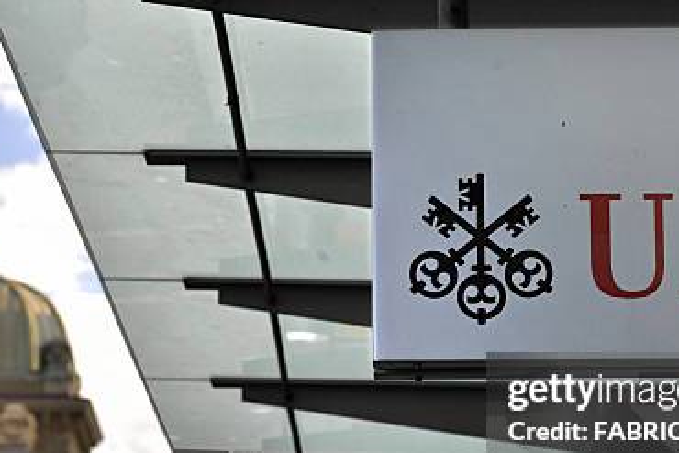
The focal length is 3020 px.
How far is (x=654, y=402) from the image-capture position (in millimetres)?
9212

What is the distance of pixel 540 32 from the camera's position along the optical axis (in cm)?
941

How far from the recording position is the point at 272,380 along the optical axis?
19.9m

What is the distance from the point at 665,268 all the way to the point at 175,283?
8981mm

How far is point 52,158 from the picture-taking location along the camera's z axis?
1556cm

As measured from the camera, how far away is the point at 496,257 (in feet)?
29.8

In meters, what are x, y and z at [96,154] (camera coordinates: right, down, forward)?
(-1.24, -0.36, 15.37)

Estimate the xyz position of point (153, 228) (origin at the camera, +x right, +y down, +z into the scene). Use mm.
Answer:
(-1031, 10, 16723)

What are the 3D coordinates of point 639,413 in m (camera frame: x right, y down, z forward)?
(0.92, 0.57, 9.21)

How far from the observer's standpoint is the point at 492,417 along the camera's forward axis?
8962 mm

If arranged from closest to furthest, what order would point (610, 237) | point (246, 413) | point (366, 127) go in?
point (610, 237), point (366, 127), point (246, 413)

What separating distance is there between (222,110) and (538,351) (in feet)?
19.0

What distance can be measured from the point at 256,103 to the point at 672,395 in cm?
551

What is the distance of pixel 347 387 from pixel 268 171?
14.8ft

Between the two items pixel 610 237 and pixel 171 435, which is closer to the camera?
pixel 610 237

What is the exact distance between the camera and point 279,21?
13079 millimetres

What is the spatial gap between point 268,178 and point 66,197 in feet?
4.68

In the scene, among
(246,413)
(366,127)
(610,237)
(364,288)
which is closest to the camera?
(610,237)

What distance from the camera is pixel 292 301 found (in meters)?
17.7

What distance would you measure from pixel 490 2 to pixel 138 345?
7092mm

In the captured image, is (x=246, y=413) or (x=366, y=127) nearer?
(x=366, y=127)

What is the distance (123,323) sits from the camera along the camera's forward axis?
18.9 metres
